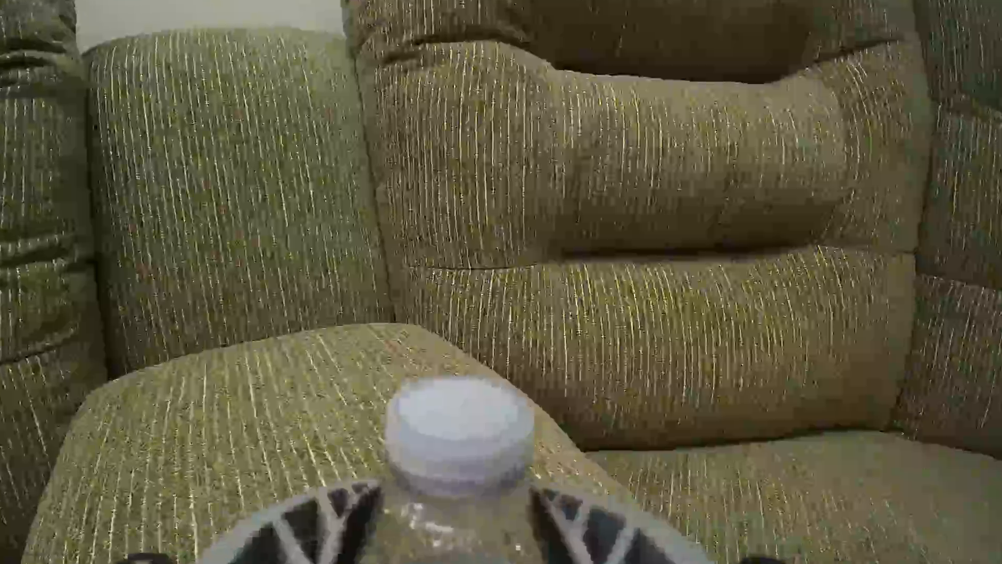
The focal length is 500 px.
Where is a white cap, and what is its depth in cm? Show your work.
Pixel: (456, 431)
Edge pixels: (385, 436), (533, 436)
Size in the image = 533 - 385 = 148 px
True size ≈ 2.7 cm
Distance = focal length · true size / size in the image = 500 · 2.7 / 148 = 9.1 cm
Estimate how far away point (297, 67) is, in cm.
52.9
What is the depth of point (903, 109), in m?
0.472
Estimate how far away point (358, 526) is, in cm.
9.6
